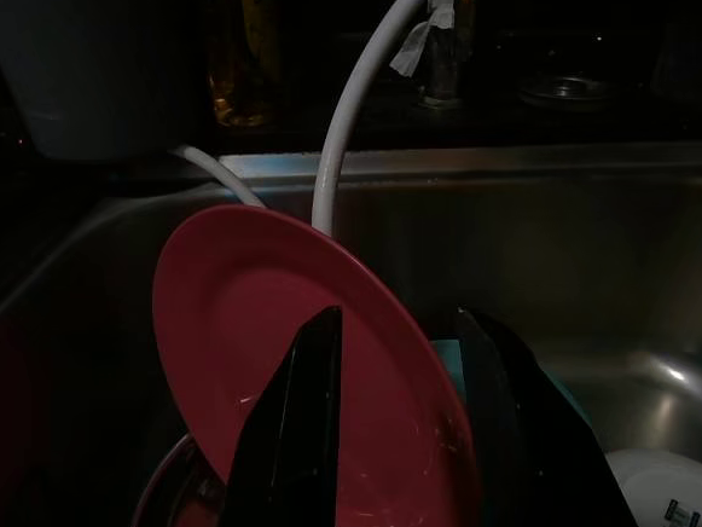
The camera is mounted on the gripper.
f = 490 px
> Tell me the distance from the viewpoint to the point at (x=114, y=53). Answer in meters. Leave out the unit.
0.284
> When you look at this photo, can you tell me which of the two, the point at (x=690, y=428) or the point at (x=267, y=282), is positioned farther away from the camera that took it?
point at (x=690, y=428)
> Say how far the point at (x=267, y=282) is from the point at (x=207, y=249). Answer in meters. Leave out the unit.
0.035
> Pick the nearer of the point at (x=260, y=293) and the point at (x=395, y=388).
point at (x=395, y=388)
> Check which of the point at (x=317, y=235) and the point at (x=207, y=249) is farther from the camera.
point at (x=207, y=249)
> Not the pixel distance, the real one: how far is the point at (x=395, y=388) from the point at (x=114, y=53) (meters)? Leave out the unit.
0.248
